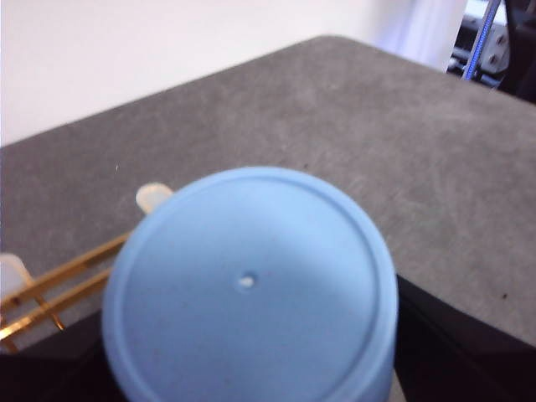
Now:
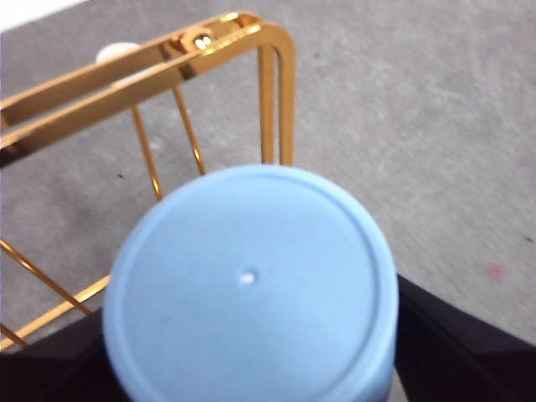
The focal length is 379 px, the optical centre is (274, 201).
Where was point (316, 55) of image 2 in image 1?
[305, 166]
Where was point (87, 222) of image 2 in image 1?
hidden
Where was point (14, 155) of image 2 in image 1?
moved
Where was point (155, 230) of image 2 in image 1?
moved
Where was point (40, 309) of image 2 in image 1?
hidden
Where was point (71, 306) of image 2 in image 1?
hidden
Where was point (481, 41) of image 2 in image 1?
[440, 159]
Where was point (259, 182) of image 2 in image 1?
moved
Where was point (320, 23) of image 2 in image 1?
[309, 138]
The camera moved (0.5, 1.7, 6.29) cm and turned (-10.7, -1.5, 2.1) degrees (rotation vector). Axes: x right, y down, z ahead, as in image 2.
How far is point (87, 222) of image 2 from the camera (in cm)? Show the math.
In image 1: hidden, so can't triangulate
Depth ≈ 27.5 cm
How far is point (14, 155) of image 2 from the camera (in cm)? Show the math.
In image 1: it moved, so can't triangulate
Depth ≈ 9.1 cm
